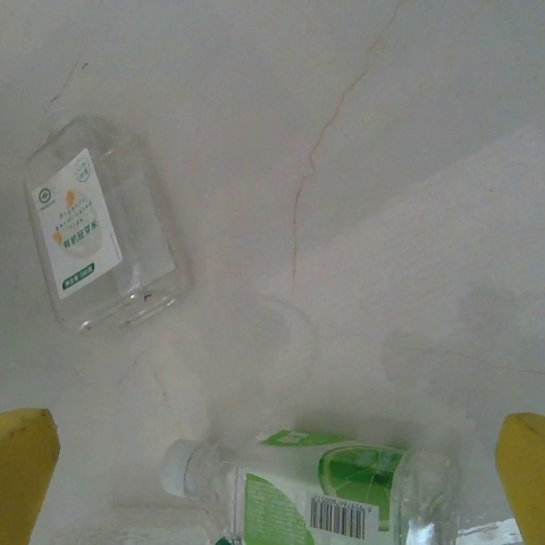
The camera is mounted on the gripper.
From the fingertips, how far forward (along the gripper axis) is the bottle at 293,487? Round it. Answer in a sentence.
The remaining forward travel before the fingers are even with the bottle at 293,487 is 3 in.
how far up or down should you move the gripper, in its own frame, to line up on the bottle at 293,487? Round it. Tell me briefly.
Go 5 in down.
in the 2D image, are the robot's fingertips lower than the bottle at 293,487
No.
